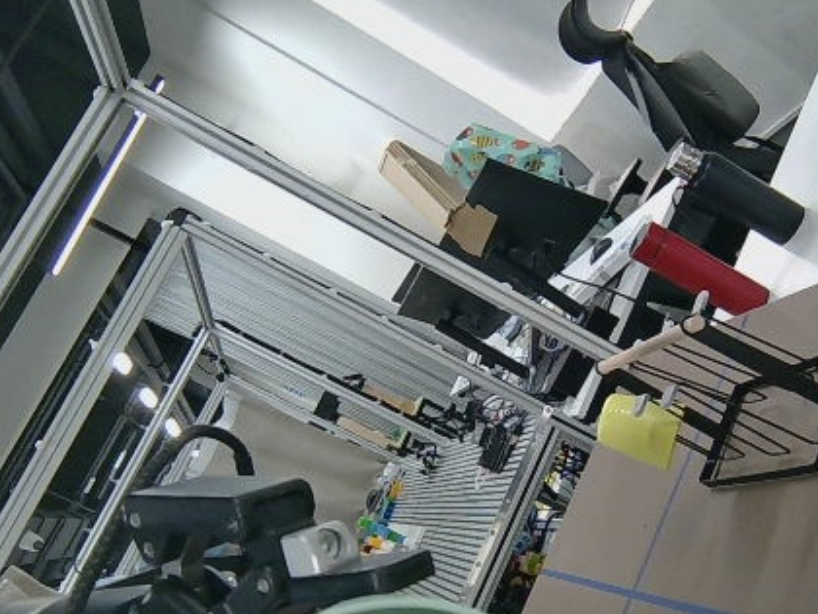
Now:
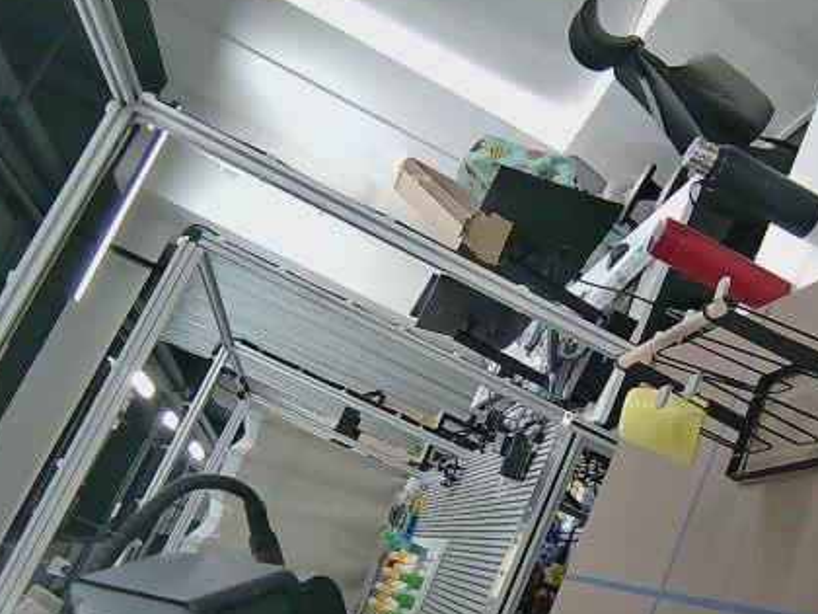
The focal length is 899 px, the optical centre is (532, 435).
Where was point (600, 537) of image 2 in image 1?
[577, 535]
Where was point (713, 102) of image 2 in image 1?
[700, 100]
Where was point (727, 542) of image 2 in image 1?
[698, 546]
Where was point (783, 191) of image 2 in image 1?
[764, 199]
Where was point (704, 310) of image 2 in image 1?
[682, 323]
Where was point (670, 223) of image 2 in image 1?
[653, 227]
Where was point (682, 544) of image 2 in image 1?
[655, 546]
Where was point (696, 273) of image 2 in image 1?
[676, 277]
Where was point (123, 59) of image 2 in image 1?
[110, 41]
